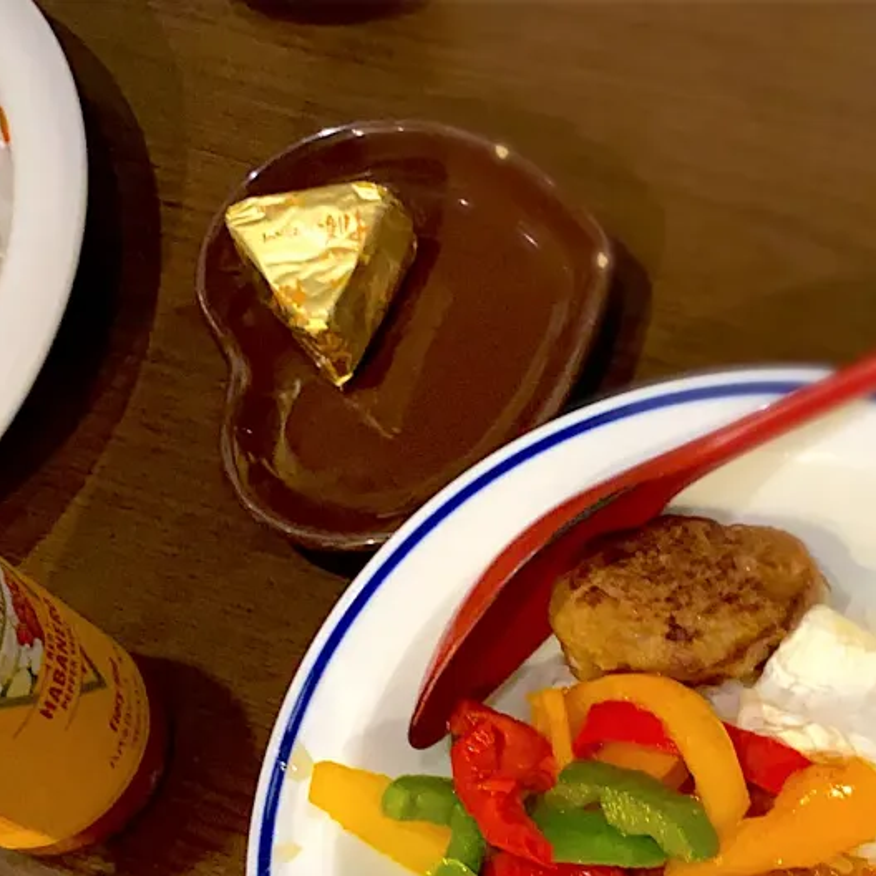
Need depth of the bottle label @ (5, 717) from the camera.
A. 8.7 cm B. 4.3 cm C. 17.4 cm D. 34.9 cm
D
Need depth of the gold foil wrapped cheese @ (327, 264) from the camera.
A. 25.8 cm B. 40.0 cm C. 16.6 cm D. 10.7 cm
B
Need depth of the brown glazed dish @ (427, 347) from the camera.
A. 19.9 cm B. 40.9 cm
B
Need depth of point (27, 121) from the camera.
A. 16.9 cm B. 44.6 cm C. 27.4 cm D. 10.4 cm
B
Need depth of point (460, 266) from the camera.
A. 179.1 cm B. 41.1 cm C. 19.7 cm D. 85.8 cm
B
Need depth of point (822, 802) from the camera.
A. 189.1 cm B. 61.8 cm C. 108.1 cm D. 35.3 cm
D
